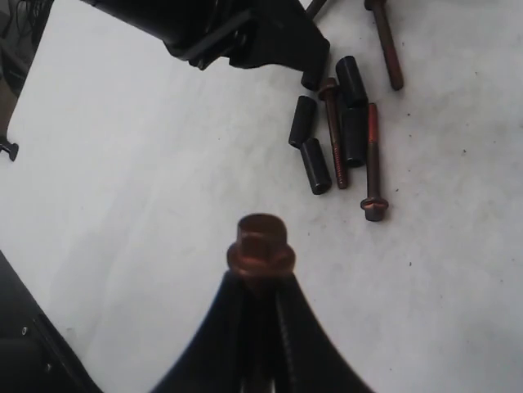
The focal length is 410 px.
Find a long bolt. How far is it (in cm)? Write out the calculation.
Location: (374, 206)
Edge pixels: (375, 104), (375, 221)
Apparent size = 221 - 104 = 117 px
True size ~ 8.3 cm
Depth = focal length * true size / apparent size = 410 * 8.3 / 117 = 29.1 cm
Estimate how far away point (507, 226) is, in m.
0.235
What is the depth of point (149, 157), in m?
0.427
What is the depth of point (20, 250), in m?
0.542
